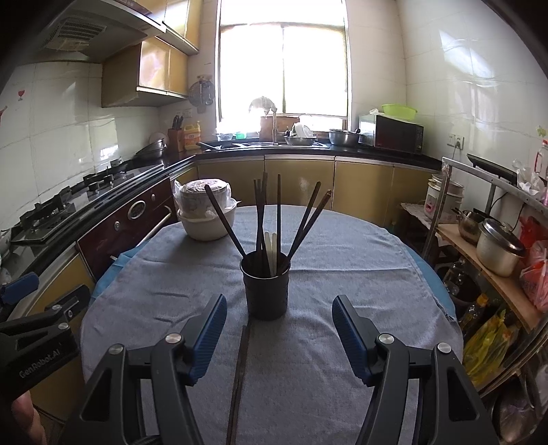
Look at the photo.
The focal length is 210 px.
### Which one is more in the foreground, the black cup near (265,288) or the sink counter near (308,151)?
black cup

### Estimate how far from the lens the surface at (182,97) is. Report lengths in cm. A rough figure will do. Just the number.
128

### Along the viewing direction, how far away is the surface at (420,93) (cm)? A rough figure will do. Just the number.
112

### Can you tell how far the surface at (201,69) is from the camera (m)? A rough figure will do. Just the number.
1.25

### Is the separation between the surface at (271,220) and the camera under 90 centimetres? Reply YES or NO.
YES

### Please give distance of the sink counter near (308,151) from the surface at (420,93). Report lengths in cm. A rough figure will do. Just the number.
124

